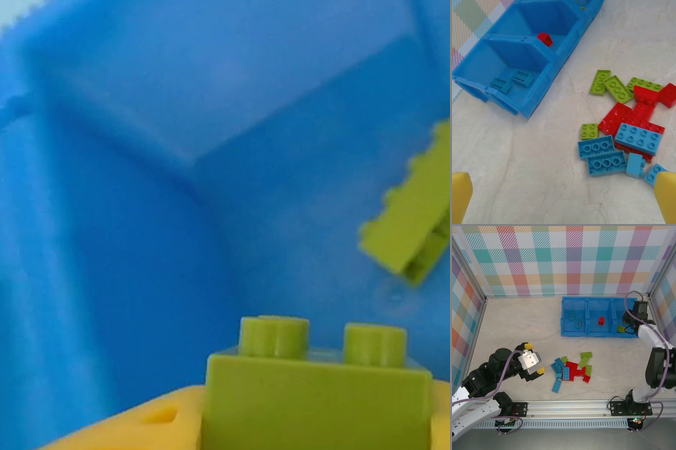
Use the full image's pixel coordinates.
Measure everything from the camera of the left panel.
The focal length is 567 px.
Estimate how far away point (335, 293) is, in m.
0.24
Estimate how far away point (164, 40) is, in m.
0.21
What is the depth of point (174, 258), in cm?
21.8
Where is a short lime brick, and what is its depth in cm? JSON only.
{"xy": [318, 420], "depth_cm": 7.7}
